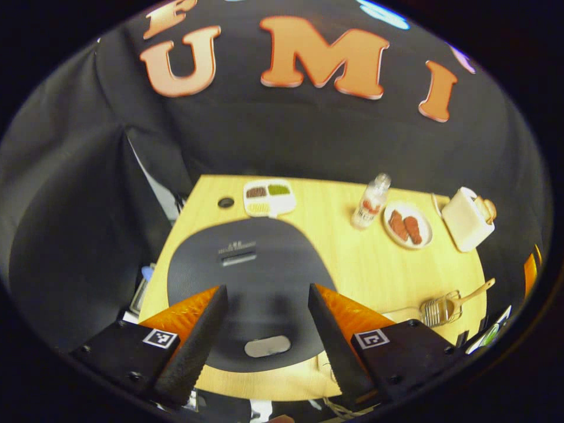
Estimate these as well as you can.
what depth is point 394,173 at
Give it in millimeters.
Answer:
It's roughly 606 millimeters from the lens.
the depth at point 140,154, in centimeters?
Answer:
68.0 centimeters or so.
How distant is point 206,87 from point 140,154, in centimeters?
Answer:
~53.7 centimeters
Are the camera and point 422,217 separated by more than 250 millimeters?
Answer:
yes
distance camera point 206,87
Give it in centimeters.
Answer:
I'd estimate 42.4 centimeters.
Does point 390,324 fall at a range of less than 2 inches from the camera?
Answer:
no
